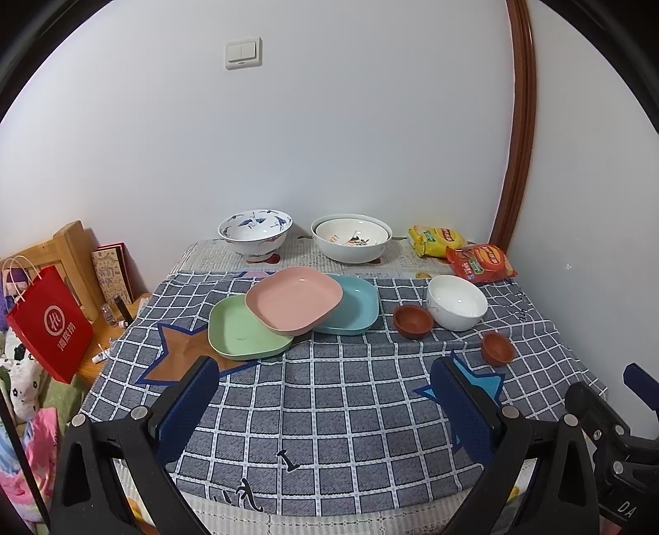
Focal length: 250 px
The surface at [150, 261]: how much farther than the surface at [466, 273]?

7.6 inches

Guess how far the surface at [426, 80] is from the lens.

18.2 inches

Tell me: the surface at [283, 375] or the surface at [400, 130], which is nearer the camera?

The surface at [283, 375]

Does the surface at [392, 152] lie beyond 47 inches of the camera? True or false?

False

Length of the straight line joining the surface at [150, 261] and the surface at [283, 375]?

26.5 inches

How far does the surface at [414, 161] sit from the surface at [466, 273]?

13.1 inches

